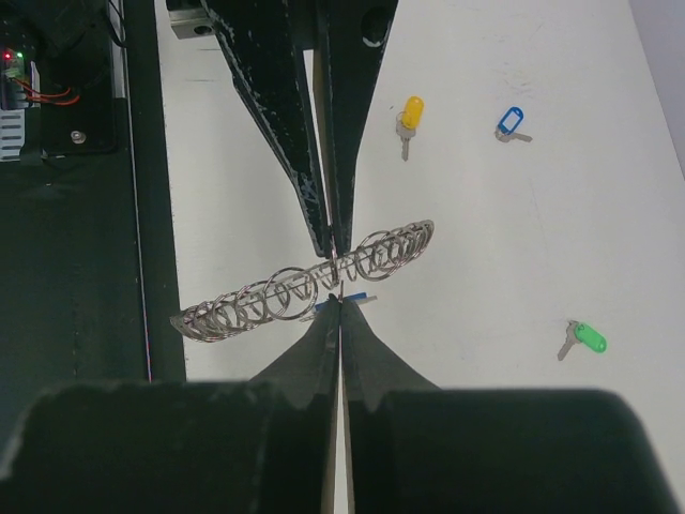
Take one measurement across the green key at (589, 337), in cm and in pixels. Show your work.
True size ≈ 4.9 cm
Edge pixels: (575, 327), (606, 349)
Apparent size = √((606 - 575)² + (349 - 327)²) = 38 px
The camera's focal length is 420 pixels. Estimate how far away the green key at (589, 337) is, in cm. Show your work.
Distance = focal length · true size / apparent size = 420 · 4.9 / 38 = 54.2 cm
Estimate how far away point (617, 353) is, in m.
0.520
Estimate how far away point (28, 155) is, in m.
0.423
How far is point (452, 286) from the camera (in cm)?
49.3
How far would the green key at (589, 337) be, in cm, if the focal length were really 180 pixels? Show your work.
Distance = focal length · true size / apparent size = 180 · 4.9 / 38 = 23.2 cm
